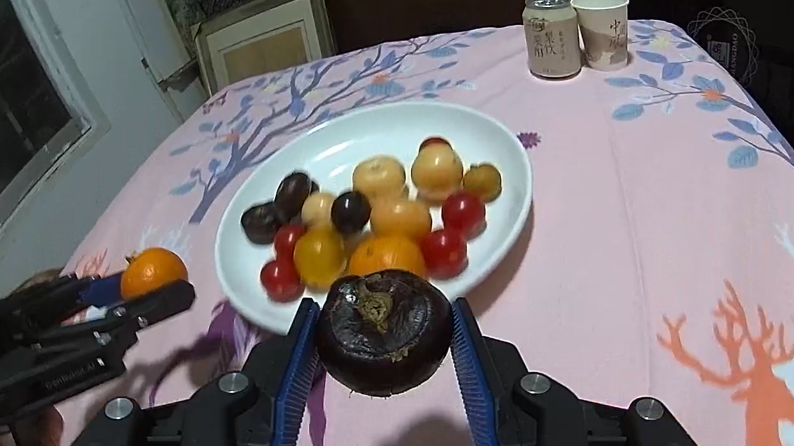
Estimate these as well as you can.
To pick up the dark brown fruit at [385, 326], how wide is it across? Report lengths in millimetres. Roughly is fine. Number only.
37
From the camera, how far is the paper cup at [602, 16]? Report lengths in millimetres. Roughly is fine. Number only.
352
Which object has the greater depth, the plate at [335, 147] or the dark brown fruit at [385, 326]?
plate
